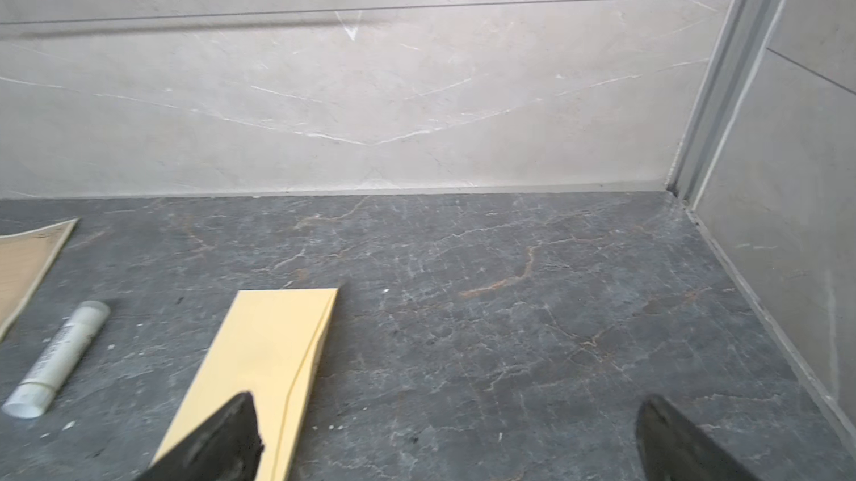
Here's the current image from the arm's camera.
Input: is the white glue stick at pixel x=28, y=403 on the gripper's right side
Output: no
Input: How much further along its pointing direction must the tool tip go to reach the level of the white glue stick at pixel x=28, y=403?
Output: ~149 millimetres
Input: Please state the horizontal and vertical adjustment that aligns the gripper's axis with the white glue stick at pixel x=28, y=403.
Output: 344 millimetres left and 200 millimetres down
